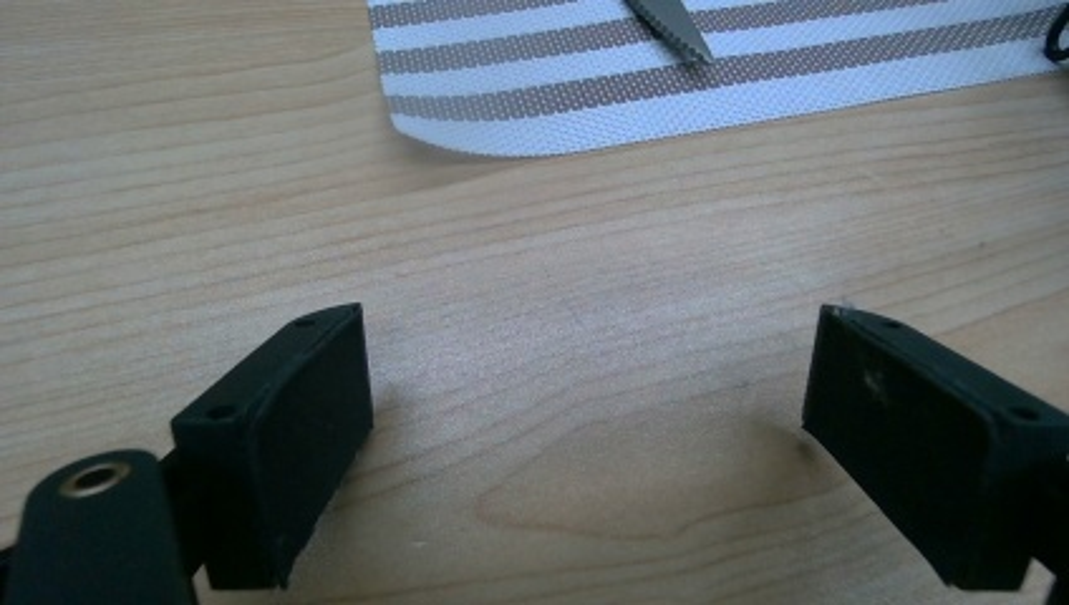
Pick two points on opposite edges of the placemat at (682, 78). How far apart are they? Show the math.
Real span ≈ 18.2 cm
Endpoints: (381, 78), (1014, 78)
Span in the image = 1014 - 381 = 633 px
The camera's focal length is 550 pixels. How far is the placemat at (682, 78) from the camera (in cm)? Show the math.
Depth = focal length × real span / span in the image = 550 × 18.2 / 633 = 15.8 cm
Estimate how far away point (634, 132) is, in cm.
14.3
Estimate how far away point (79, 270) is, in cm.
11.8
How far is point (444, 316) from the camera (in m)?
0.12
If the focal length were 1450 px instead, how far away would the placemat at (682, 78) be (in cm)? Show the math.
Depth = focal length × real span / span in the image = 1450 × 18.2 / 633 = 41.7 cm
